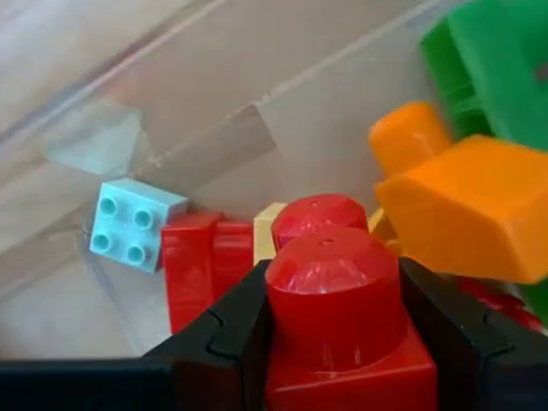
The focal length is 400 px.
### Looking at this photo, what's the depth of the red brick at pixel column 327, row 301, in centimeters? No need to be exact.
That's 7cm.

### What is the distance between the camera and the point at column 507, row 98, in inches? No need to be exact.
It's 5in away.

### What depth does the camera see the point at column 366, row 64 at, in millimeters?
Looks like 162mm.

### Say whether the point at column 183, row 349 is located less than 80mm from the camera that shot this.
yep

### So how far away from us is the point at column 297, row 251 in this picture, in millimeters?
The point at column 297, row 251 sits about 80mm away.

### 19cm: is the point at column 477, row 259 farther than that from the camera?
nope

